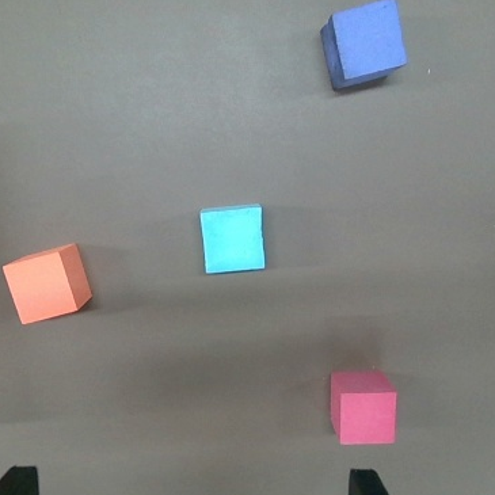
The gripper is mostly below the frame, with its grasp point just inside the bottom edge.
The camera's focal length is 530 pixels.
Q: How big a vertical shift, in the tool frame, aims the gripper at the blue block seen at (362, 38) (mm)? Tell me briefly.
A: It's 254 millimeters up.
Q: Can you tell me the distance from the gripper's fingers to the orange cube (mm)? Tell me briefly.
A: Roughly 397 millimeters.
Q: Along the tool's pointing axis, how far past the tip is the blue block seen at (362, 38) (mm)? Tell me briefly.
A: 331 millimeters or so.
Q: Estimate how far the blue block seen at (362, 38) sits to the left or right of the gripper tips. (Unit: mm) Tell me briefly.
A: Best guess: 130 millimeters to the right.
